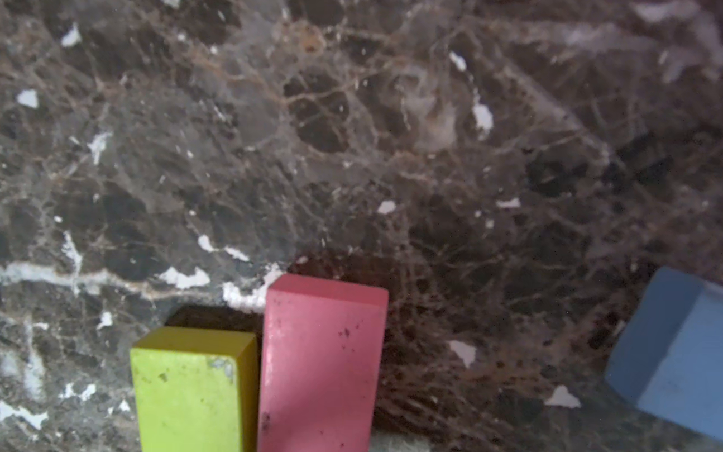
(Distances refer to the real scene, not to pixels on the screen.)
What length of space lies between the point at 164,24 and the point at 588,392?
13.6 centimetres

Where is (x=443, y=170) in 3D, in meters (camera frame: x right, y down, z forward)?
(0.019, -0.012, 0.093)

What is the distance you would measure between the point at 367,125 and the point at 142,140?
0.193 ft

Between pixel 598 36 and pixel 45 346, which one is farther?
pixel 45 346

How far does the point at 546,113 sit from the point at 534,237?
0.085 feet

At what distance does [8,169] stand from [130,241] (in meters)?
0.04

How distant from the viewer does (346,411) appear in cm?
8.7

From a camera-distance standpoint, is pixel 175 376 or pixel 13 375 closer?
pixel 175 376

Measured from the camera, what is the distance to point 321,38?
0.300 feet

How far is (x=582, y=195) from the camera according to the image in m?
0.09

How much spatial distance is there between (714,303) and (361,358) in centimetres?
7.2

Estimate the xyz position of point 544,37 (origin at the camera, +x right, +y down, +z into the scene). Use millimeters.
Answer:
(39, -37, 88)

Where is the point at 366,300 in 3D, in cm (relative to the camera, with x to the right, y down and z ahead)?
(0.1, 1.6, 8.6)

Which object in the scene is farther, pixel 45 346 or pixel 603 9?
pixel 45 346

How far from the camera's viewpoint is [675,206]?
90mm

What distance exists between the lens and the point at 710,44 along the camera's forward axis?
0.09 meters

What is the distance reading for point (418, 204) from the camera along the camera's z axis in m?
0.09

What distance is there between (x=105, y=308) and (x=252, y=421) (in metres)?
0.05

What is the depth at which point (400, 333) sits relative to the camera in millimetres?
99

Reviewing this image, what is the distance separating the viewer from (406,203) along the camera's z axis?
0.310 ft

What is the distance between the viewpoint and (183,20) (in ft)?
0.31
